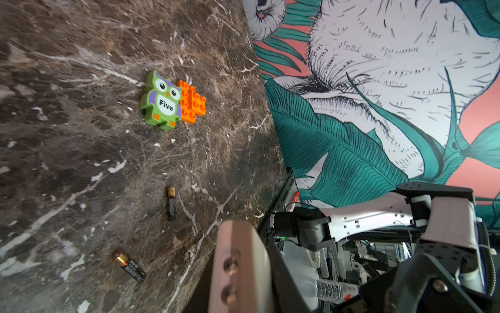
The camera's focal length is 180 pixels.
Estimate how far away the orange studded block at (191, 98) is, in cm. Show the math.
True size: about 6.1 cm
Opposite edges: (190, 85), (195, 122)
Apparent size = sqrt((195 - 190)^2 + (122 - 85)^2) = 37 px
Depth = focal length * true size / apparent size = 180 * 6.1 / 37 = 29.7 cm
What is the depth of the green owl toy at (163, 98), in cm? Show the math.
True size: about 6.9 cm
Opposite edges: (156, 124), (168, 80)
Apparent size = sqrt((168 - 156)^2 + (124 - 80)^2) = 46 px
Depth = focal length * true size / apparent size = 180 * 6.9 / 46 = 27.0 cm
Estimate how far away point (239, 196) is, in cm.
40.5
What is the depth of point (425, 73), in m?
0.501
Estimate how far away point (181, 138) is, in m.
0.291
